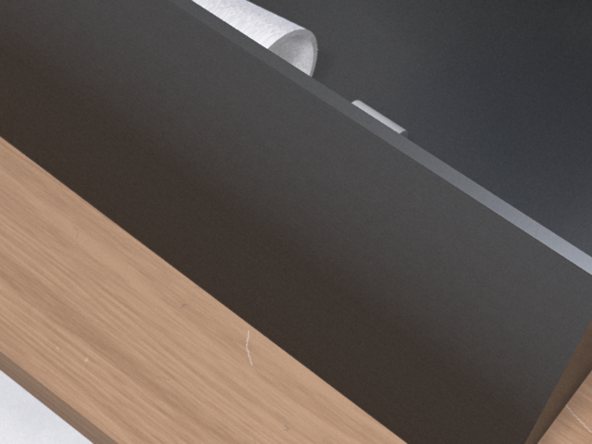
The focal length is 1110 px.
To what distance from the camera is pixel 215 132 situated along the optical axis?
15.12 inches

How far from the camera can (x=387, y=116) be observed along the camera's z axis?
0.541 m

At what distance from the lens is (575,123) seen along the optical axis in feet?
1.784

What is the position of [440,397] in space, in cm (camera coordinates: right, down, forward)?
(5.3, 6.4, 40.3)

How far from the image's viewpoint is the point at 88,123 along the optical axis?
0.451 metres

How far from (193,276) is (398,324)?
12.5 cm

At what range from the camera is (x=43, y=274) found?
48.7cm

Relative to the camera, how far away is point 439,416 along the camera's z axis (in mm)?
414

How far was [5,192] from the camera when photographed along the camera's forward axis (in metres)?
0.510

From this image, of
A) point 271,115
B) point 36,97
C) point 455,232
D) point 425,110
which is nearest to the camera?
point 455,232

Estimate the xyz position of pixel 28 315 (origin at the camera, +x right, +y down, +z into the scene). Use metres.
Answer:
(-0.115, 0.040, 0.475)

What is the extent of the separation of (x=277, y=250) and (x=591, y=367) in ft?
0.475

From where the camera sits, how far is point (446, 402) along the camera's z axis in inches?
15.87

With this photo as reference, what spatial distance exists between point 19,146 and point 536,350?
0.282m

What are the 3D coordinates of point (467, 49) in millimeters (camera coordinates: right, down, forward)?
(88, -88, 568)

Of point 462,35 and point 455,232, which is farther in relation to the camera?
point 462,35

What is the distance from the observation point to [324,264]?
0.395 metres

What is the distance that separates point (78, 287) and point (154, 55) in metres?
0.144

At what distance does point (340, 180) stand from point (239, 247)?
0.093 metres

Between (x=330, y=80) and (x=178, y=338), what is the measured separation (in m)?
0.159

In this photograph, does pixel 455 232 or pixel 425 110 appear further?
pixel 425 110

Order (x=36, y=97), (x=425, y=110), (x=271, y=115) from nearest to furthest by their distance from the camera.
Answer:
(x=271, y=115)
(x=36, y=97)
(x=425, y=110)
